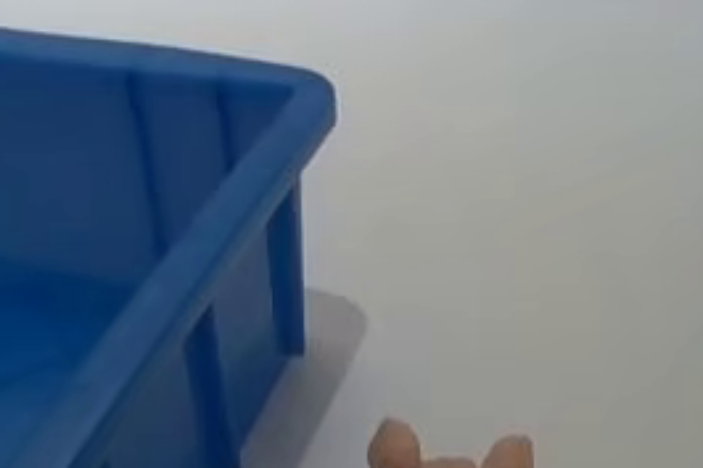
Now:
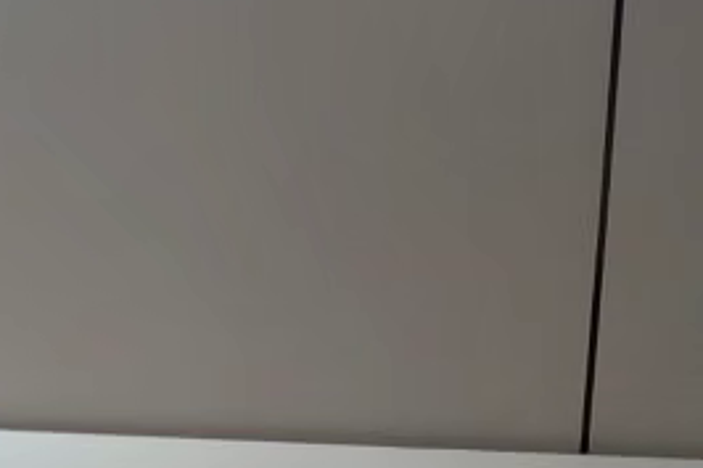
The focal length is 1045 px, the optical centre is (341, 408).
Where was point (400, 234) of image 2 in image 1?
out of view
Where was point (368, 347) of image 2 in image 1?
out of view
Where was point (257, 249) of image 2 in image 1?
out of view
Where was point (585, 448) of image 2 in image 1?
out of view
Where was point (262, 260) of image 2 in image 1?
out of view
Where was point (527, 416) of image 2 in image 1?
out of view
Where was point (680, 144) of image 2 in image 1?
out of view
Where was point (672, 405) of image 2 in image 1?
out of view
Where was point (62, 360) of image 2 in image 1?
out of view
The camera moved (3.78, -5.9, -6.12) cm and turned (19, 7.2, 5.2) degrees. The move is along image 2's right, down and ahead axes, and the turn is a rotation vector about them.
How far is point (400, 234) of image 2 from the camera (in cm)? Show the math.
In image 1: out of view, so can't triangulate
Depth by eye ≈ 54.2 cm
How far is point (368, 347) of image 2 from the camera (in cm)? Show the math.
In image 1: out of view, so can't triangulate
Depth by eye ≈ 57.2 cm
